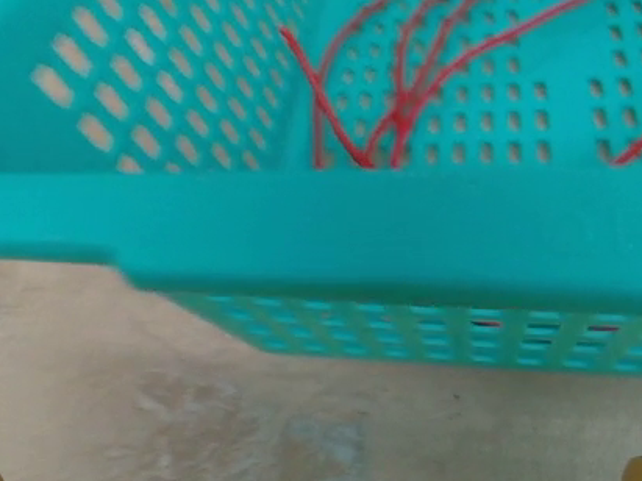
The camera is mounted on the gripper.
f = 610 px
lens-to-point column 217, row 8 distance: 19.6 cm
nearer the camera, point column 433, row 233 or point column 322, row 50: Point column 433, row 233
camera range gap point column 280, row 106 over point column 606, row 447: 7.9 cm
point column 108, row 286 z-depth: 20.9 cm
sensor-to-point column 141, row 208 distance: 7.3 cm
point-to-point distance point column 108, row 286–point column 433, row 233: 16.9 cm
